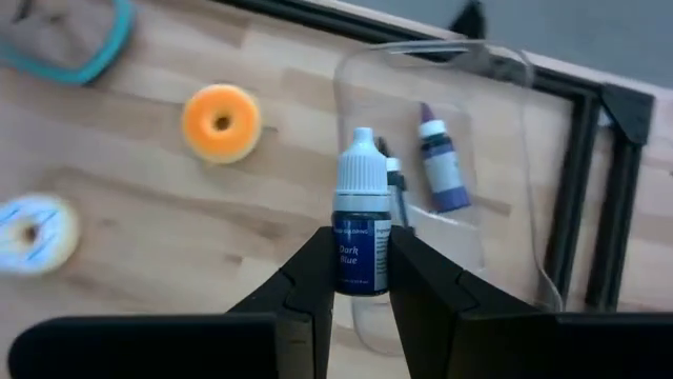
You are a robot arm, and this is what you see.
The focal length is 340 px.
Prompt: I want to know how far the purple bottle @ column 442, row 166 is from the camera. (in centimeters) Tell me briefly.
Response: Roughly 35.6cm.

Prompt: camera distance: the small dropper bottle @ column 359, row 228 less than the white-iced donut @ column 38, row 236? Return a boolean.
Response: True

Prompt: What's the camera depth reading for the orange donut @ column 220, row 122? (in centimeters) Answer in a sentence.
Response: The camera is 36.3cm from the orange donut @ column 220, row 122.

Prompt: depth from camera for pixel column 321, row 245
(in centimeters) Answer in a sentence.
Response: Its depth is about 8.9cm.

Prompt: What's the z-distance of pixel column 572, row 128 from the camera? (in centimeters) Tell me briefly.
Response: Roughly 39.7cm.

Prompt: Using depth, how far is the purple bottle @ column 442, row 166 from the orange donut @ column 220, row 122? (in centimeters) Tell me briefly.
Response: About 23.7cm.

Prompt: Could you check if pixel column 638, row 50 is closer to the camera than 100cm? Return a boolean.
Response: True

